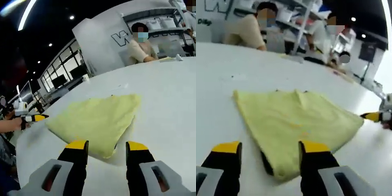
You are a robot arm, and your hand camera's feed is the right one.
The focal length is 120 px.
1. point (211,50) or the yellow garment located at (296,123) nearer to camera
The yellow garment located at (296,123) is nearer.
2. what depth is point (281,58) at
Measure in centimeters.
About 87.4 cm from the camera.
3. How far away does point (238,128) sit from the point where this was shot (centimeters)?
Looks like 17.8 cm.
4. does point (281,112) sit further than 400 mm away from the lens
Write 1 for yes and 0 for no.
0
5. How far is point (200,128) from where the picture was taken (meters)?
Estimated at 0.136 m.
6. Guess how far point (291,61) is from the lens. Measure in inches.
Its depth is about 35.9 in.
